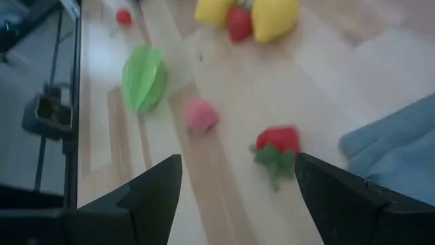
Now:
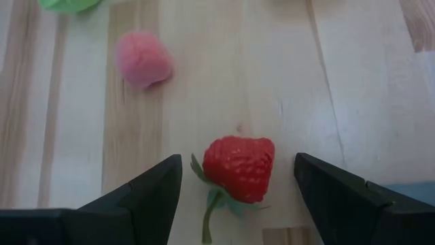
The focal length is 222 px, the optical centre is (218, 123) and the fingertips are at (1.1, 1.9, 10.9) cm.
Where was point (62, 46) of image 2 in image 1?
[144, 130]
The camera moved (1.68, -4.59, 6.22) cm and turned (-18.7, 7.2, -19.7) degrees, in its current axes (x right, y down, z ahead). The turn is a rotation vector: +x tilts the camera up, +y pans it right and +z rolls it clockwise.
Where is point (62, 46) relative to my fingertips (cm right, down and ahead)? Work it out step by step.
Same point in image 1: (144, 130)
Lens distortion: small
With the camera's turn undone = (144, 130) rotated by (18.7, -7.2, 19.7) degrees = (121, 21)
Shift in x = 121 - 62 = 59 px
Pixels from centre = 121 - 218 = -97 px
Depth = (focal length * move right - pixels from centre * move ahead) / shift = (222 * 1.68 - (-97) * 6.22) / 59 = (372.96 - (-603.34)) / 59 = 976.3 / 59 = 16.5 cm
Right of the camera ≈ -11.8 cm
Down from the camera ≈ -5.8 cm
Offset = (right, down, depth) - fingertips = (-11.8, -5.8, 16.5) - (1.1, 1.9, 10.9) = (-12.9, -7.7, 5.6) cm
If I closed now, would that point be between the fingertips? no
